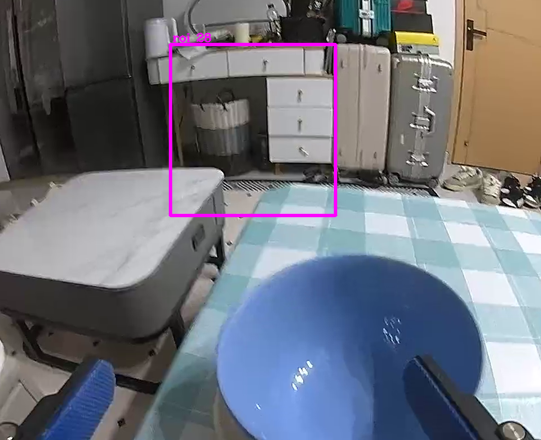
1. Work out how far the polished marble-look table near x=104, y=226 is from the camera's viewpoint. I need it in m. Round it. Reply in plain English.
Estimated at 0.8 m.
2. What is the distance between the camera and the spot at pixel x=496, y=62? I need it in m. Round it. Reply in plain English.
Somewhere near 1.9 m.
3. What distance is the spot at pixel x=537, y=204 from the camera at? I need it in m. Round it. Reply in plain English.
Around 1.6 m.
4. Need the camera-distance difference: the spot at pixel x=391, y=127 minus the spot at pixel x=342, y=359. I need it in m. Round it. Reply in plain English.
by 1.5 m
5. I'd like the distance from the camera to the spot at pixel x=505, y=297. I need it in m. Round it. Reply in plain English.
It's 0.4 m away.
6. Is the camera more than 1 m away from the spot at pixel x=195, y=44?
Yes
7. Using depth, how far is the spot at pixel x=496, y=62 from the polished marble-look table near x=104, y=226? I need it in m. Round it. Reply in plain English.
That's roughly 2.5 m.
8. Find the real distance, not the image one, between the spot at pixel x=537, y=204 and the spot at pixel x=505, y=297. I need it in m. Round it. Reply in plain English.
roughly 1.8 m
